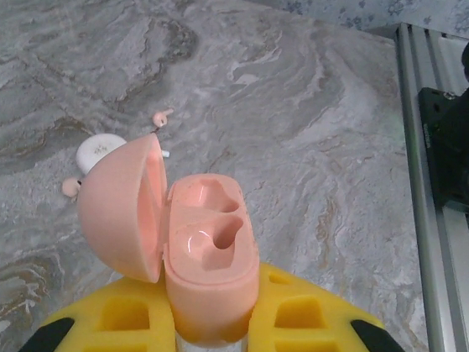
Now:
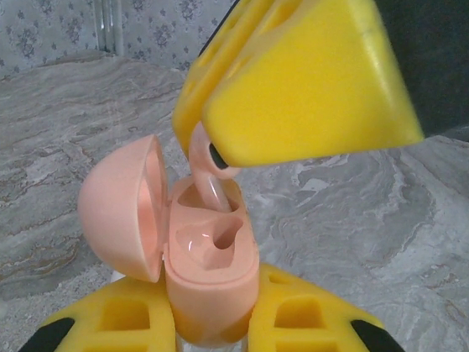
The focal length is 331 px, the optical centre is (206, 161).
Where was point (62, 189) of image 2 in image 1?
[24, 92]
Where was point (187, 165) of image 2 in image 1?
[135, 66]
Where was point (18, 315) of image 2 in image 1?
[7, 186]
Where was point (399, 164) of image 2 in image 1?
[323, 59]
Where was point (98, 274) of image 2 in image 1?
[66, 155]
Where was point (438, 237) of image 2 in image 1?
[338, 116]
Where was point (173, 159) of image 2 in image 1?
[122, 61]
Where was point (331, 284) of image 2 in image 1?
[249, 152]
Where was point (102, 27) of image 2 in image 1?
out of view
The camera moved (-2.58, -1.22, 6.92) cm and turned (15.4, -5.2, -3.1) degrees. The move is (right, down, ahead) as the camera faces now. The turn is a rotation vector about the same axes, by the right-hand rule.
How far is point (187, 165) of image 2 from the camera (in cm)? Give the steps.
Same point in image 1: (135, 66)
Lens distortion: small
Corrected for the turn = (135, 66) rotated by (-15.4, 5.2, 3.1) degrees = (171, 155)
Shift in x = 171 - 187 = -16 px
Pixels from centre = 171 - 206 = -35 px
Depth = (focal length * move right - pixels from centre * move ahead) / shift = (331 * (-2.58) - (-35) * 6.92) / (-16) = (-853.98 - (-242.2)) / (-16) = -611.78 / (-16) = 38.2 cm
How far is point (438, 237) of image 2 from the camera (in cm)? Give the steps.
Same point in image 1: (338, 116)
Lens distortion: small
Corrected for the turn = (338, 116) rotated by (-15.4, 5.2, 3.1) degrees = (375, 214)
Shift in x = 375 - 438 = -63 px
Pixels from centre = 375 - 206 = 169 px
Depth = (focal length * move right - pixels from centre * move ahead) / shift = (331 * (-2.58) - 169 * 6.92) / (-63) = (-853.98 - 1169.48) / (-63) = -2023.46 / (-63) = 32.1 cm
